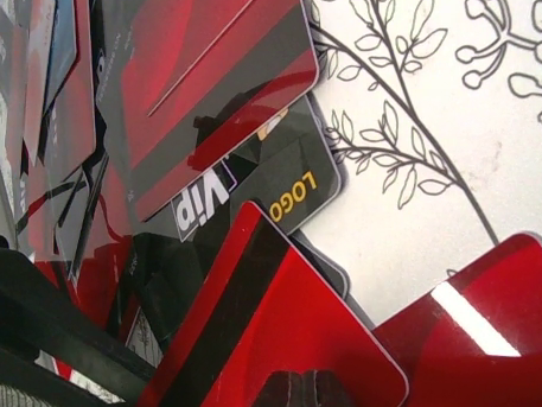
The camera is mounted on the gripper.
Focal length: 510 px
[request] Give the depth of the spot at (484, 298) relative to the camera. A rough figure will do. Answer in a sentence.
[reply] Seen from the camera, the spot at (484, 298) lies at a depth of 7 centimetres.
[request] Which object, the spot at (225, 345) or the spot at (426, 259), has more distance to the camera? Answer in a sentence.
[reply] Between the spot at (225, 345) and the spot at (426, 259), the greater distance from the camera belongs to the spot at (225, 345).
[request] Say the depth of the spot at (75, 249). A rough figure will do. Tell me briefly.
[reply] The spot at (75, 249) sits 22 centimetres from the camera.
